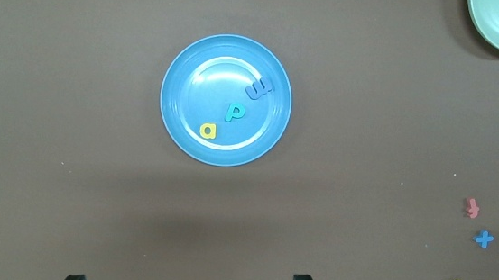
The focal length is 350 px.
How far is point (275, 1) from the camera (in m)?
0.529
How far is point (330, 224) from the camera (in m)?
0.579
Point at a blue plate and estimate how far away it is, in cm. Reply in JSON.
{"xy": [225, 93], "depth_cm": 54.2}
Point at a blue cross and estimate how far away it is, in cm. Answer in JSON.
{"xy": [484, 239], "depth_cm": 58.7}
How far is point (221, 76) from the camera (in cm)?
53.8
